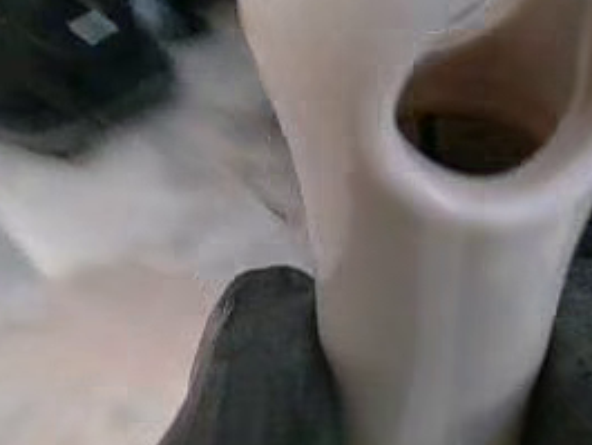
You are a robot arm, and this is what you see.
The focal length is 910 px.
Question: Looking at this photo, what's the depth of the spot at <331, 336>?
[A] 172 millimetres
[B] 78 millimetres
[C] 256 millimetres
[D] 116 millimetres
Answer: B

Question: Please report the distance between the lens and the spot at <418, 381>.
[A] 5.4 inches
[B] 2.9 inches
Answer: B

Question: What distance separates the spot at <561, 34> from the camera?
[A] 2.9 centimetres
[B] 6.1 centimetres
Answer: B

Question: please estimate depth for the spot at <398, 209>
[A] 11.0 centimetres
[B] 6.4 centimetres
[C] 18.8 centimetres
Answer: B

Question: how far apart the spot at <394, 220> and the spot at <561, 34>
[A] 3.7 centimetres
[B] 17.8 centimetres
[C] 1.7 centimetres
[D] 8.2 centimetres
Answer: C

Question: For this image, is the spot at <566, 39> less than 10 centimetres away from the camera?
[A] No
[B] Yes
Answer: B

